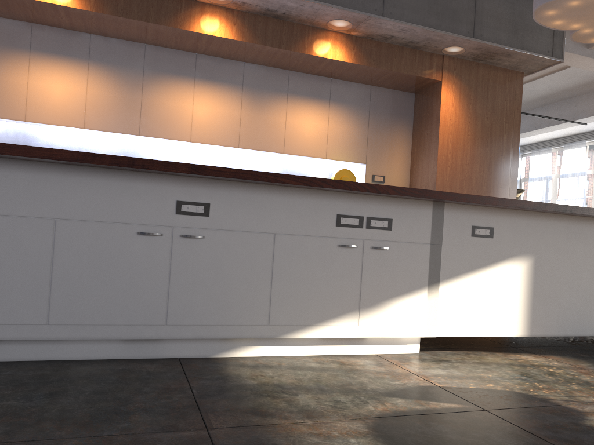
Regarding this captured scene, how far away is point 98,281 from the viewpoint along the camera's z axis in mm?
2400

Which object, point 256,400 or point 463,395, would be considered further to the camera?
point 463,395

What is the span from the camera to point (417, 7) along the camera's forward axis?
4.83 meters

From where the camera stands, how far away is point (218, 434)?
1.63 meters

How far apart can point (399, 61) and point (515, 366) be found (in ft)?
11.6

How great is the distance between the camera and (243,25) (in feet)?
15.6

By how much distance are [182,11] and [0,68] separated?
169 centimetres

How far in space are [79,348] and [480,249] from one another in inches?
90.2

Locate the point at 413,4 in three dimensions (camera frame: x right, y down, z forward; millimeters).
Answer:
(884, -2150, 4821)

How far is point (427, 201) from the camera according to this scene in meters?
3.02

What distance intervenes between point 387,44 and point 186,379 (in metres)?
4.20

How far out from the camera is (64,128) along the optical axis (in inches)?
190

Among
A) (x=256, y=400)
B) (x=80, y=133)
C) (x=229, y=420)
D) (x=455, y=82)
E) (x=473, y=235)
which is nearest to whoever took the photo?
(x=229, y=420)

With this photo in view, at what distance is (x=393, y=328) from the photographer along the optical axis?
295 cm

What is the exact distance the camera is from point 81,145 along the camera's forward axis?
500cm

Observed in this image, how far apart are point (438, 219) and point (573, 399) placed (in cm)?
119

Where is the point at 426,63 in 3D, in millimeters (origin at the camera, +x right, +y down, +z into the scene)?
(1135, -1807, 5445)

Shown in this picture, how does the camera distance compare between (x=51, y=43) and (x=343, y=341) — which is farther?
(x=51, y=43)

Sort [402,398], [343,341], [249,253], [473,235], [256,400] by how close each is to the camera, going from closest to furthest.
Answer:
1. [256,400]
2. [402,398]
3. [249,253]
4. [343,341]
5. [473,235]

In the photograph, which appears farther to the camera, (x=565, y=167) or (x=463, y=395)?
(x=565, y=167)

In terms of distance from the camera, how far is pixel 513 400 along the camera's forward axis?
7.26ft

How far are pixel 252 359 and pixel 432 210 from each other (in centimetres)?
134

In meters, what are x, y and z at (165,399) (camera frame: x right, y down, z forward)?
(-0.58, 0.63, 1.94)
